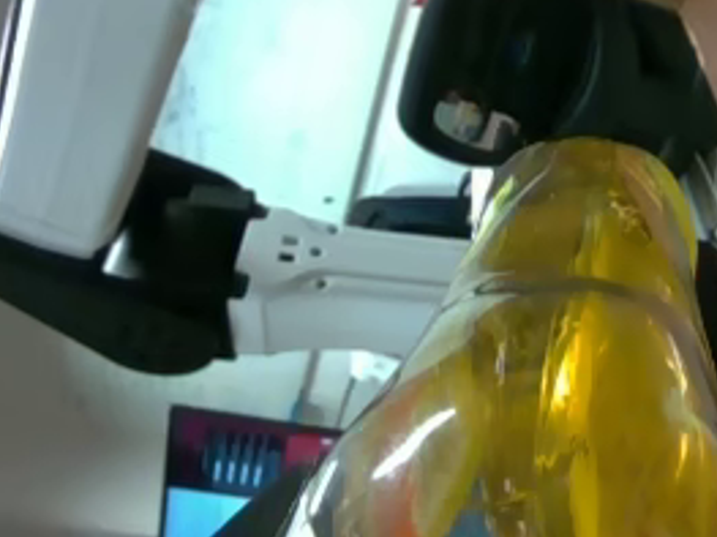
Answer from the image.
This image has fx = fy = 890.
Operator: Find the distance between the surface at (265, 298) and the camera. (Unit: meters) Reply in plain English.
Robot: The surface at (265, 298) appears at a camera distance of 0.443 m.
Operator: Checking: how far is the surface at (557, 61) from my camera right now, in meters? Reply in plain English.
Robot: The surface at (557, 61) appears at a camera distance of 1.592 m.
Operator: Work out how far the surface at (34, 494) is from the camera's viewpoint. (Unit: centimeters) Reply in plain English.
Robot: From where the picture was taken, the surface at (34, 494) is about 391.2 cm away.
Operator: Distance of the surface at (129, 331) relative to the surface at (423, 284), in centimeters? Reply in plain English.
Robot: From the surface at (423, 284) to the surface at (129, 331) it is 13.9 cm.
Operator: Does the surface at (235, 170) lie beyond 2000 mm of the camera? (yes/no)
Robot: Yes
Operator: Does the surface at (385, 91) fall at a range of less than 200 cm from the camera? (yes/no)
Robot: No
